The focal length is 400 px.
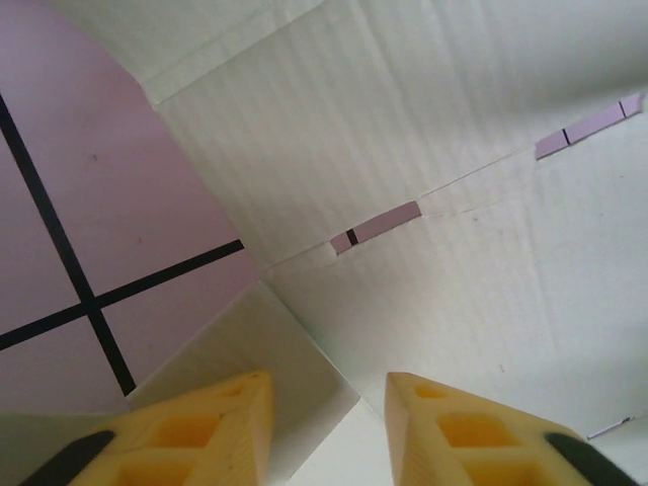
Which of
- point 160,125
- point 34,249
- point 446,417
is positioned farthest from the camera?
point 160,125

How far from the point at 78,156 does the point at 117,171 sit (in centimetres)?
1.2

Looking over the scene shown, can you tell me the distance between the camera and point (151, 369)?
128 mm

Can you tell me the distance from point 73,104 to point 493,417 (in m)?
0.146

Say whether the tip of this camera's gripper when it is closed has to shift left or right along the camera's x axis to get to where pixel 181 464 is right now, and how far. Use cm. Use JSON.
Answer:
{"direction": "left", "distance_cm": 2.2}

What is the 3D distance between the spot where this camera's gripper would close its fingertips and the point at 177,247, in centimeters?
7.5

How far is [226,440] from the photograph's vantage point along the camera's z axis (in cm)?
6.2

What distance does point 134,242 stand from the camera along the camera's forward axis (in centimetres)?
13.1

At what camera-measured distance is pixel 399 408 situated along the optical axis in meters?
0.079

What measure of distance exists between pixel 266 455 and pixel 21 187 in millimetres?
104

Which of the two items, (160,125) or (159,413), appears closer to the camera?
(159,413)

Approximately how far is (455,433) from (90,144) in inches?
5.20

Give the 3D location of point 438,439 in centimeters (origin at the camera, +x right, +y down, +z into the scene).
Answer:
(1.8, 3.1, 6.3)

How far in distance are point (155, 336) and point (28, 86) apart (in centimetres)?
8.7

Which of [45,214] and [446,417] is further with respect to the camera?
[45,214]

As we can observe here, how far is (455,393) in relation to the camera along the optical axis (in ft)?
0.254

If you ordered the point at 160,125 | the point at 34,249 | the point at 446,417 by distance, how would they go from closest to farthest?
the point at 446,417
the point at 34,249
the point at 160,125

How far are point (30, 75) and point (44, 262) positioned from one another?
5.9 centimetres

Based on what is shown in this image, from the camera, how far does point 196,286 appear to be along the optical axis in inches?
5.45

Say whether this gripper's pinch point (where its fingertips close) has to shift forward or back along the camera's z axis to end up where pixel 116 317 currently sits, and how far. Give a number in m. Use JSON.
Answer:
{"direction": "forward", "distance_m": 0.031}

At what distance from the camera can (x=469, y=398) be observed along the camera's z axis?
0.251 ft

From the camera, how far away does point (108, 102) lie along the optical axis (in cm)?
13.3

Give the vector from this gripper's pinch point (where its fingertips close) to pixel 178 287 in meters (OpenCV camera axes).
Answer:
(-0.050, -0.020, 0.042)

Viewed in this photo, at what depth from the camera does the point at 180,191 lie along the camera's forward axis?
14.0 centimetres

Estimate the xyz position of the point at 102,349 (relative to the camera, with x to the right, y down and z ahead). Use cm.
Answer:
(-6.7, 3.2, 12.2)

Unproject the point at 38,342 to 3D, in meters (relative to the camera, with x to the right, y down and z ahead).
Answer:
(-0.082, 0.028, 0.114)
